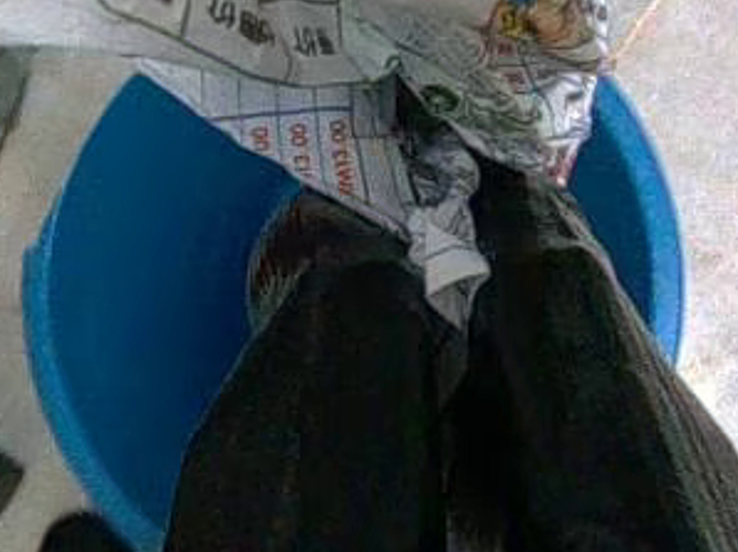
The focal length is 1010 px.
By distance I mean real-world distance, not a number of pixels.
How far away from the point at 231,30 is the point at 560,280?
2.9 cm

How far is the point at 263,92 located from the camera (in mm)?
76

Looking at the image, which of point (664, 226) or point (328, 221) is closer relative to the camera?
point (328, 221)

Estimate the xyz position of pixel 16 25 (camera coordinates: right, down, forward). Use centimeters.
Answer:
(-2.3, -1.6, 6.4)

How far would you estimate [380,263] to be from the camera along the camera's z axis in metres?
0.072

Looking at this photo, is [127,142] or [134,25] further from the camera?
[127,142]

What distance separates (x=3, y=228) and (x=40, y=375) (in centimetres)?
31.3

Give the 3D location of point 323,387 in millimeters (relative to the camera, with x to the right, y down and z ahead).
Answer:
(-3, 7, 65)

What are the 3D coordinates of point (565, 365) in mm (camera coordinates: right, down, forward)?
(13, 6, 67)

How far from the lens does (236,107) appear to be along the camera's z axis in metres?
0.076

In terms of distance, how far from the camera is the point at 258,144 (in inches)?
2.97

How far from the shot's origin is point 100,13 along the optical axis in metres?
0.065

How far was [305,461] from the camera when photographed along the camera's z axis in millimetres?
62

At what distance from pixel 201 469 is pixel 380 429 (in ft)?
0.038

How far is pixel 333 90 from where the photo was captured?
0.077 metres

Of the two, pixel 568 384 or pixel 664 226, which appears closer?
pixel 568 384

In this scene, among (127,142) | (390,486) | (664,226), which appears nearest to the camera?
(390,486)

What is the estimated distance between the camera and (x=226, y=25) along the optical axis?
0.229 feet

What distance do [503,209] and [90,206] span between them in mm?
382

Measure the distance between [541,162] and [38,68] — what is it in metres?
0.687

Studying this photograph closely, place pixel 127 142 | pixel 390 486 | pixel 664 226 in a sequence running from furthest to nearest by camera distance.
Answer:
pixel 127 142, pixel 664 226, pixel 390 486

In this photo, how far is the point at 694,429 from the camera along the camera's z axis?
6.6 cm
